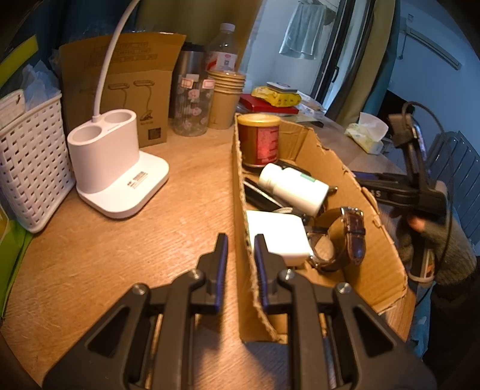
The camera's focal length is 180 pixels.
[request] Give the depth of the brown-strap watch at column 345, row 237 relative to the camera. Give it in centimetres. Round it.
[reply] 12 cm
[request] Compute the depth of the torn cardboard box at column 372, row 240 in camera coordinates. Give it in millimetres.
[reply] 132 mm
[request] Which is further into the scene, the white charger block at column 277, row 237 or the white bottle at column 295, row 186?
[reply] the white bottle
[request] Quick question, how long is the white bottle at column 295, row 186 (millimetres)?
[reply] 77 mm
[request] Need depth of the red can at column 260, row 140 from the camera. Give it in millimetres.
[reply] 216 mm
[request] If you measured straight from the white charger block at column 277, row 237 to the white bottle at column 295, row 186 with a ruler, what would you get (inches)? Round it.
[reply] 3 in
